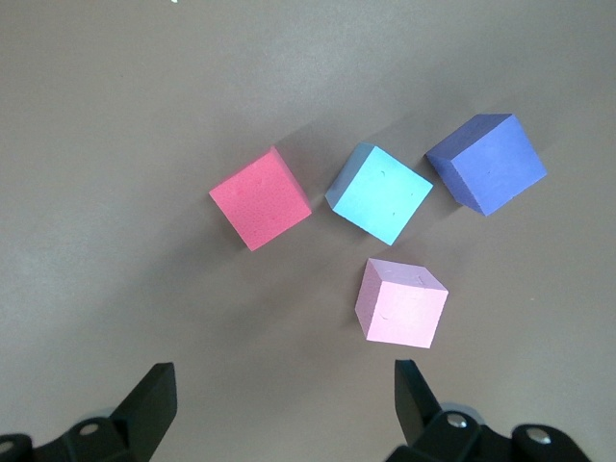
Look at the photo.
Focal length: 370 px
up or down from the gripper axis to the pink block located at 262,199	Up
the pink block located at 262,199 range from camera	29.5 cm
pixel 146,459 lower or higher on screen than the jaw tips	Lower
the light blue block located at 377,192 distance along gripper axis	14.5 cm
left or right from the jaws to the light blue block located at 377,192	Right
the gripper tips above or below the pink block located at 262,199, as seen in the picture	Below
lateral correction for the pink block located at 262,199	Left 2.6 cm
